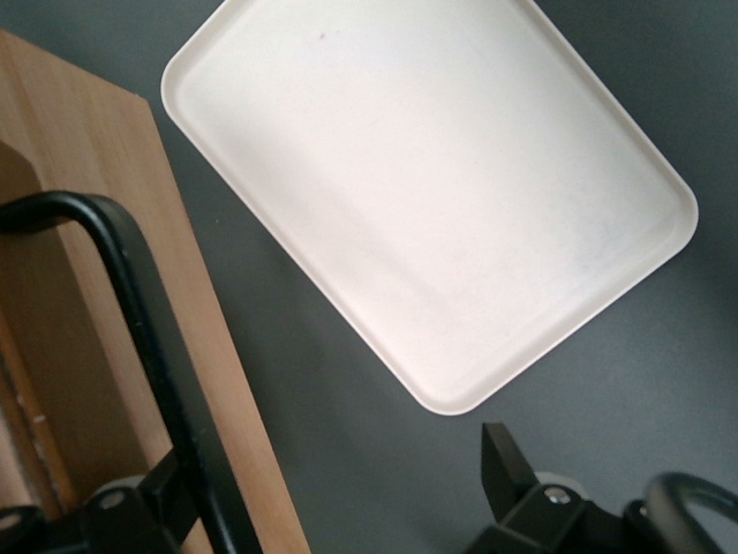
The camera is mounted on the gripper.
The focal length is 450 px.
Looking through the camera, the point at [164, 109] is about 37.4 centimeters away.
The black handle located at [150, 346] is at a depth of 11.0 centimeters.
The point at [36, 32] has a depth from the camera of 37.7 centimeters.
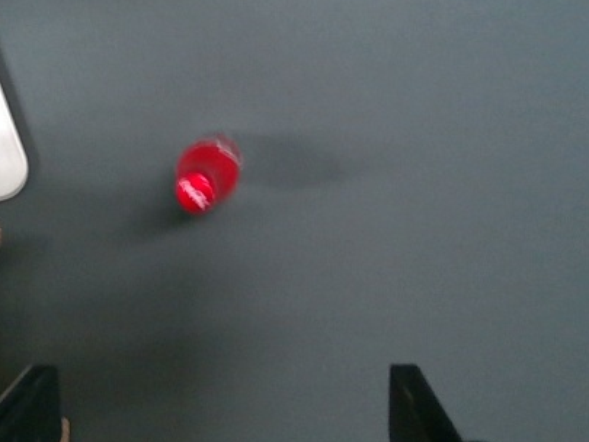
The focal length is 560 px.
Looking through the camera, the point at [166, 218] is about 58.7 centimeters away.
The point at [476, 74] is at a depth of 56.8 centimeters.
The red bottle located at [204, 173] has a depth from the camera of 40.3 centimeters.
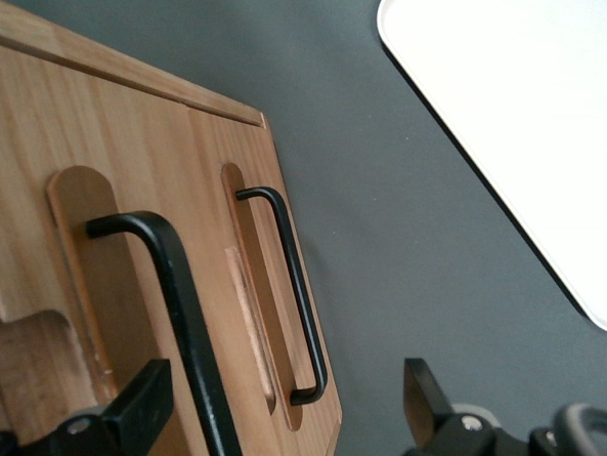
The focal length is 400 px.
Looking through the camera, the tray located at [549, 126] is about 34.3 centimeters away.
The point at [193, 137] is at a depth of 25.0 centimeters.
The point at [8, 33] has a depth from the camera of 13.7 centimeters.
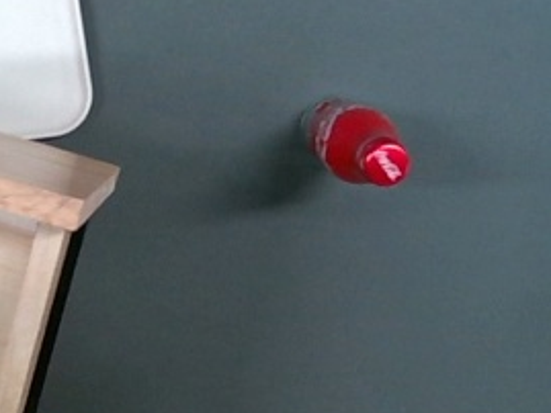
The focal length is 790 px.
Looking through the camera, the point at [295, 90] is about 64.3 centimeters away.
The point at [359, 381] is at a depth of 70.4 centimeters.
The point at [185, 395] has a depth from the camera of 68.9 centimeters.
